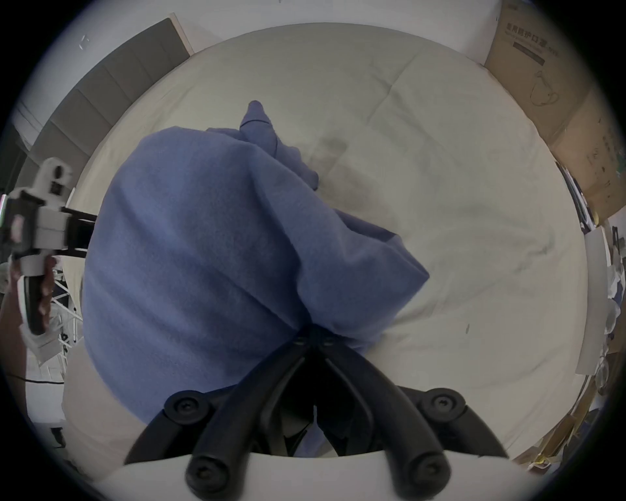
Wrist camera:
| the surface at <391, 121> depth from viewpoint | 132 mm |
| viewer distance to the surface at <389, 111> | 133 mm |
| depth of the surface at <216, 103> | 163 mm |
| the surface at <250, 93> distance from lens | 158 mm |
